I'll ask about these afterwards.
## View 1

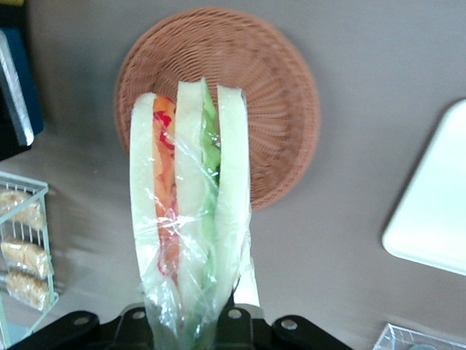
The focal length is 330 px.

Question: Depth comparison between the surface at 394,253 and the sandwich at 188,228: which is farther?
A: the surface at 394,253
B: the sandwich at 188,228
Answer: A

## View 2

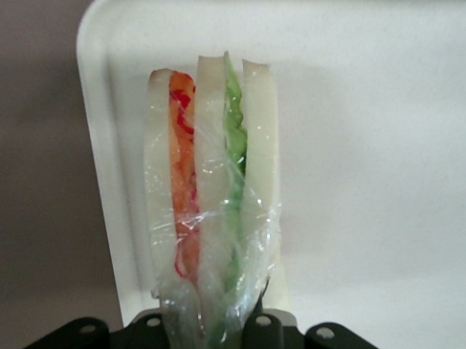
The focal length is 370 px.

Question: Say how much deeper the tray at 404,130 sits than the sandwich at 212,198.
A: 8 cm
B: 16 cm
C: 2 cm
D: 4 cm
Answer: A

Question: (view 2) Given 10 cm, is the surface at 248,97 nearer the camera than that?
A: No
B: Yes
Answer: A

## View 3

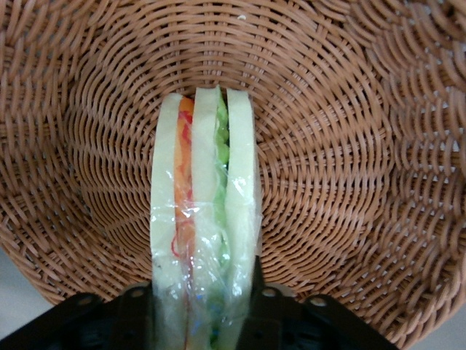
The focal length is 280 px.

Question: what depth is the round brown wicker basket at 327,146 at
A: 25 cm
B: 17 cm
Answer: B

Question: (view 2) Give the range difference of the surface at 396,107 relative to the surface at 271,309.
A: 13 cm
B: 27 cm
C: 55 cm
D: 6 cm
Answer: D

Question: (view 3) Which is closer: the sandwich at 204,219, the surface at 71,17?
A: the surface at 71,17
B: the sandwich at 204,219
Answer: B

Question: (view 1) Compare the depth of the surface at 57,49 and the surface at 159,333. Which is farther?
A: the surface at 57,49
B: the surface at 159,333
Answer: A

